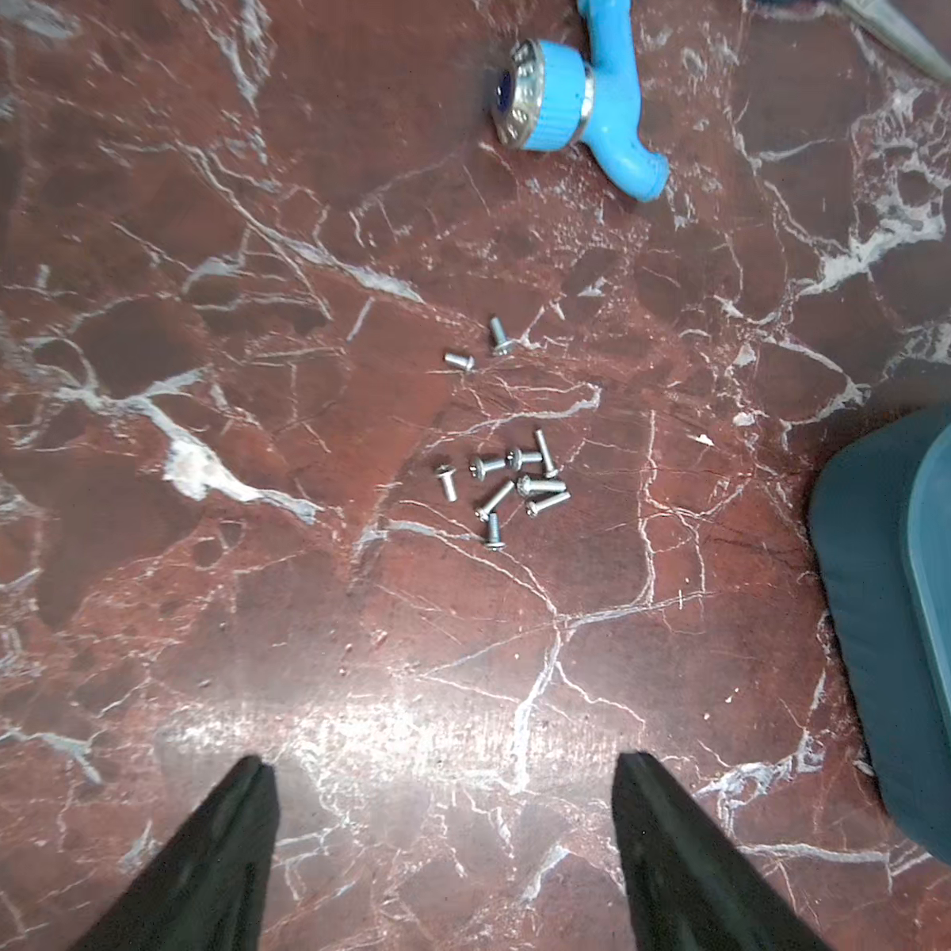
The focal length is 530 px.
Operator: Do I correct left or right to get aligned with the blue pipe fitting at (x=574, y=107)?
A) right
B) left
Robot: A)
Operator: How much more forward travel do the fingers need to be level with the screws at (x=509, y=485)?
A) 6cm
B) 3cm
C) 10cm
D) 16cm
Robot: D)
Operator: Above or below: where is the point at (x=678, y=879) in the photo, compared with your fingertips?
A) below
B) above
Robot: A)
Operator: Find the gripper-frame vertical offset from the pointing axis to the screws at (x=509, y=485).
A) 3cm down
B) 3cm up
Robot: A)
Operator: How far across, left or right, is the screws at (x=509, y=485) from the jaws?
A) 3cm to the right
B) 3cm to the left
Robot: A)
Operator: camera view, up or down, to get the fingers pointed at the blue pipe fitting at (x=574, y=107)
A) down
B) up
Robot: B)
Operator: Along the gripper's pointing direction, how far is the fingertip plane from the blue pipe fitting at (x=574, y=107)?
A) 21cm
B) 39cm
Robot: A)
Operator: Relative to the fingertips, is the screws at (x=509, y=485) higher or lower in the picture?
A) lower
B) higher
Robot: B)
